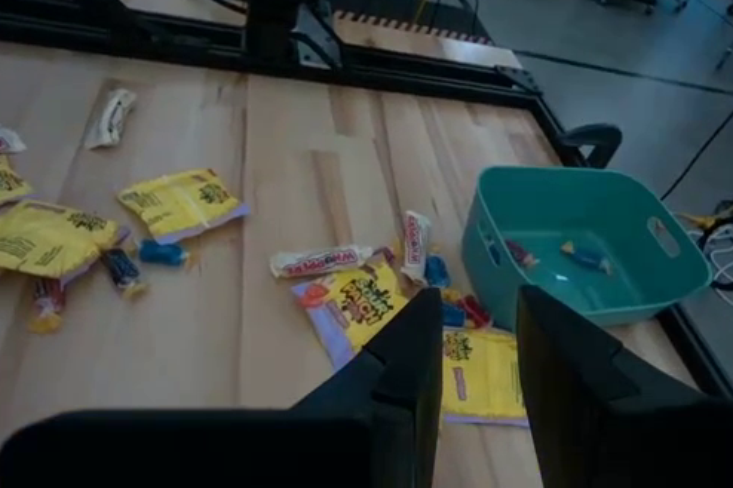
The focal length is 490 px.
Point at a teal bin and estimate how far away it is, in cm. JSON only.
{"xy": [543, 206], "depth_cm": 49.1}
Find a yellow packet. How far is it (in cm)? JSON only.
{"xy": [184, 203], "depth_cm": 38.8}
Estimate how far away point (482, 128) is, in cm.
62.7
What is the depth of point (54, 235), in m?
0.33
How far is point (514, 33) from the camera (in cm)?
316.1
